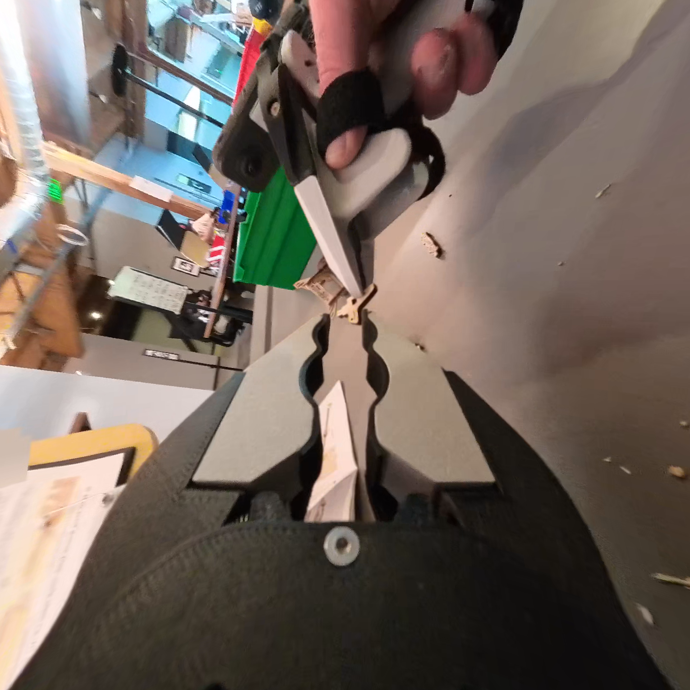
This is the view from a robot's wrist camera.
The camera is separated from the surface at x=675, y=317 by ten centimetres.
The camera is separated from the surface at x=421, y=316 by twenty-one centimetres.
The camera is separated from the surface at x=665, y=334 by ten centimetres.
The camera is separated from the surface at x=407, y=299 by twenty-three centimetres.
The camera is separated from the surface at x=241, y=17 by two hundred thirty centimetres.
